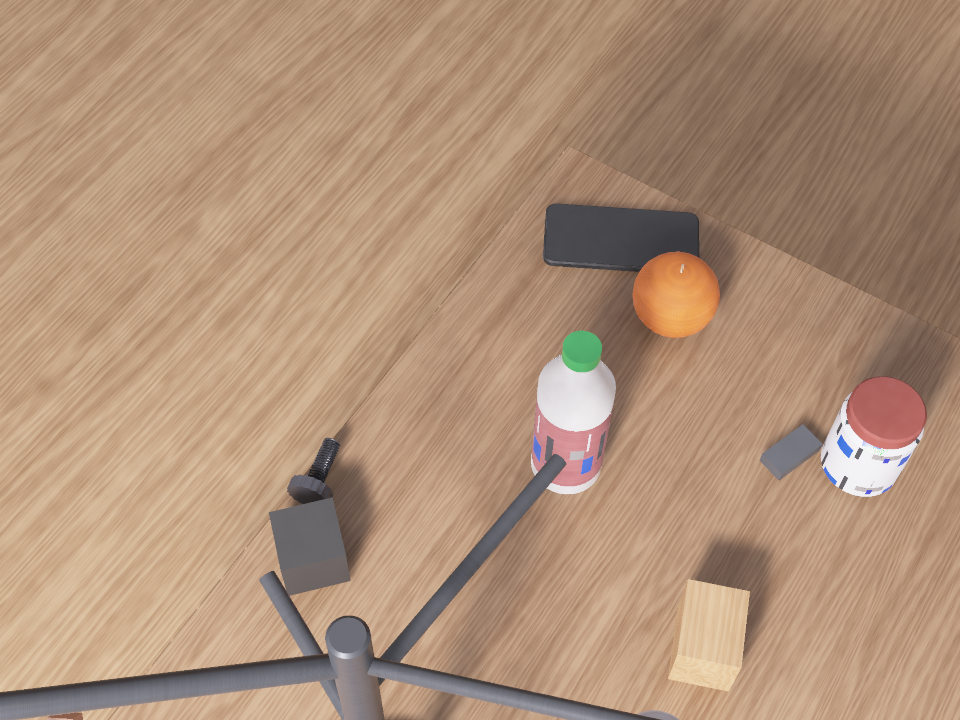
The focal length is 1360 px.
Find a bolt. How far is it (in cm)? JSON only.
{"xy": [316, 476], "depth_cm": 115.9}
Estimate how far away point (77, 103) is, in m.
2.239
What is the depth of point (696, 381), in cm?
124.3
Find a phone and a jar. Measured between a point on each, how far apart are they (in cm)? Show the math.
Phone: at (615, 236), depth: about 131.9 cm
Jar: at (873, 436), depth: about 110.1 cm
Offset in the image plane: about 26.2 cm
Depth offset = 131.9 - 110.1 = 21.8 cm
Total distance = sqrt(offset in the image plane^2 + depth offset^2) = sqrt(26.2^2 + 21.8^2) = 34.1 cm
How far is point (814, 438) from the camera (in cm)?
119.8
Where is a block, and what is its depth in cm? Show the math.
Pixel: (309, 546)
Edge pixels: (299, 505), (319, 588)
Size in the image = sqrt((319 - 299)^2 + (588 - 505)^2) = 85 px
Real size: about 7.3 cm
Depth = focal length * real size / size in the image = 1360 * 7.3 / 85 = 116.8 cm
